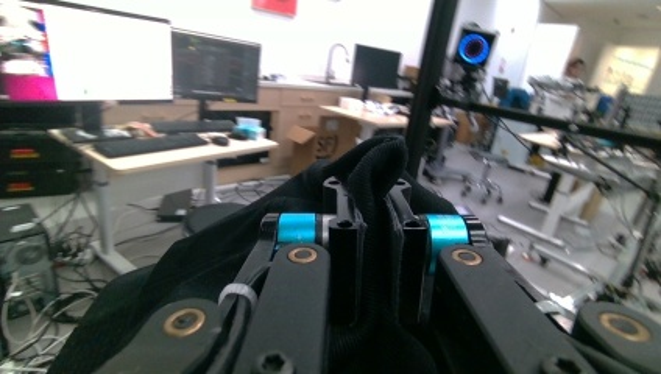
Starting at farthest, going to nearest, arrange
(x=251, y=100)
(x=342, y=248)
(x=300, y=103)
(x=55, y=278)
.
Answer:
(x=300, y=103) → (x=251, y=100) → (x=55, y=278) → (x=342, y=248)

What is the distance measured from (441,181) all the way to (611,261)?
5.193ft

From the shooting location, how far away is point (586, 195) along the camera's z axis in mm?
2711

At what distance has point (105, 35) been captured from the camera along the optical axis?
1293 millimetres

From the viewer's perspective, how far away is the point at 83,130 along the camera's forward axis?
4.671ft

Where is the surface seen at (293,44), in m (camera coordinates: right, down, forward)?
(-0.336, -1.296, 3.069)

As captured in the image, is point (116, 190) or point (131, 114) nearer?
point (116, 190)

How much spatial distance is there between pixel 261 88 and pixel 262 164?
64.0 centimetres

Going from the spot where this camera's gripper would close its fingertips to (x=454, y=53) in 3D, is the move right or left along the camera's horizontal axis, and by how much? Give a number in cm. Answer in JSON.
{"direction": "right", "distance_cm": 46.2}

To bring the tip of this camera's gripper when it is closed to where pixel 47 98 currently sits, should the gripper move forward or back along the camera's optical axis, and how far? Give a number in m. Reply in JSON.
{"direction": "forward", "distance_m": 1.125}

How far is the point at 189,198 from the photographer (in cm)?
232.0

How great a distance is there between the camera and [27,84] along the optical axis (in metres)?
1.187

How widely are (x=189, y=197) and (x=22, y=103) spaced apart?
47.90 inches

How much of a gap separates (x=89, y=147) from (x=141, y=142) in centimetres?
17.7

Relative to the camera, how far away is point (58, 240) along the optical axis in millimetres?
1679

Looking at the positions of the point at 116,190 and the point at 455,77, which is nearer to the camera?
the point at 455,77

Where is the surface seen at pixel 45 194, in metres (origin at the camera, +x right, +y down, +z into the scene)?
(-1.827, 0.046, 2.152)

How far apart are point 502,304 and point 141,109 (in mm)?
2281

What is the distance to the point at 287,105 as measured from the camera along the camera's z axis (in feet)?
9.382

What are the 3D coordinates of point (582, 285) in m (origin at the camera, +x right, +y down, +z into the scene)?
(1.551, 0.612, 2.070)

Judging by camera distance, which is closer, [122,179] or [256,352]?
[256,352]

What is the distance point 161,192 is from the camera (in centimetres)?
181.2

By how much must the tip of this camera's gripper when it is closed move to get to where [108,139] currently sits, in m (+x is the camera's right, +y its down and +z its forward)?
(-0.917, -0.201, 1.256)

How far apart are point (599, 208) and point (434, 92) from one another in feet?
8.410

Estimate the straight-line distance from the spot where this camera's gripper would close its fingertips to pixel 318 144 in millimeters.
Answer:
2616

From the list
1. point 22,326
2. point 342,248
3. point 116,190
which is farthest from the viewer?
point 116,190

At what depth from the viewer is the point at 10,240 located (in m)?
1.178
